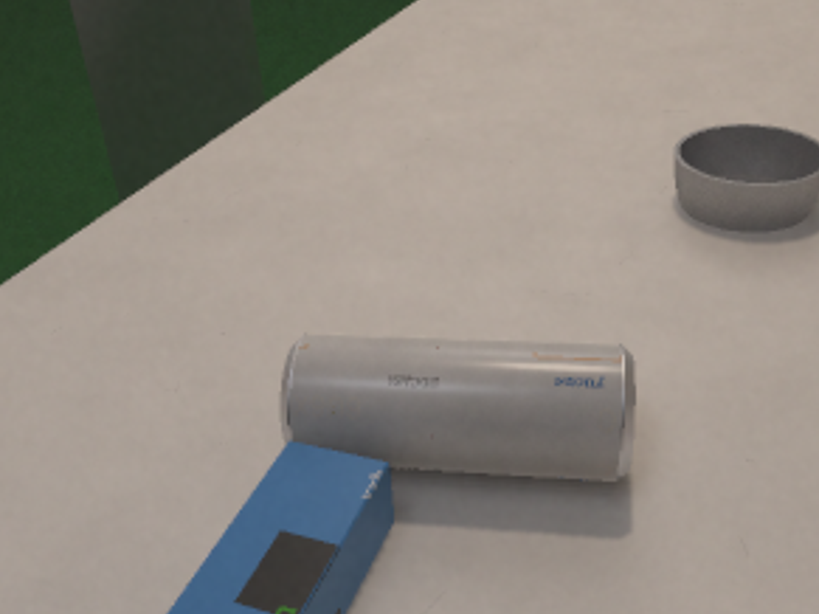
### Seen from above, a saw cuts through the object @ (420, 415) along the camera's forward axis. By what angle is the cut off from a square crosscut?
~8°

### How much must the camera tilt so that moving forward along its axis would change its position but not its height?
~33°

